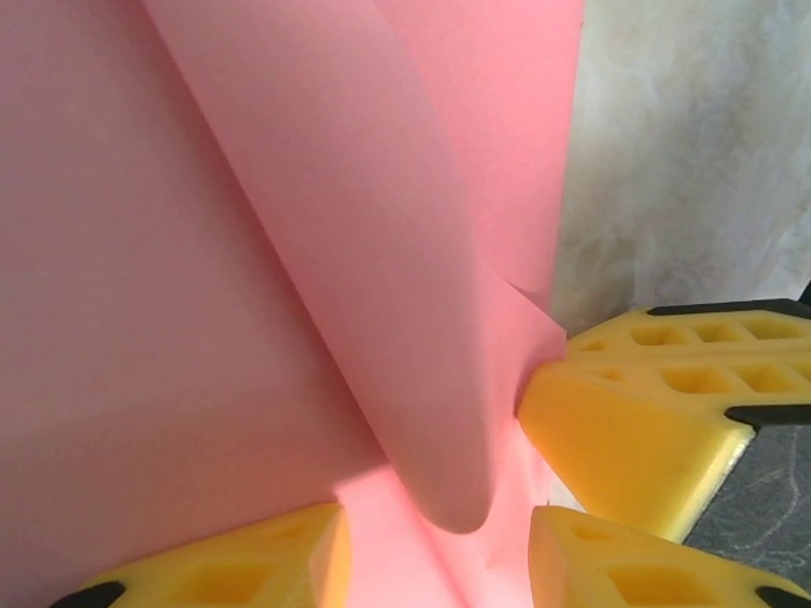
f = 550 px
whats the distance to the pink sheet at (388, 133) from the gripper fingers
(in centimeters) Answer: 6.5
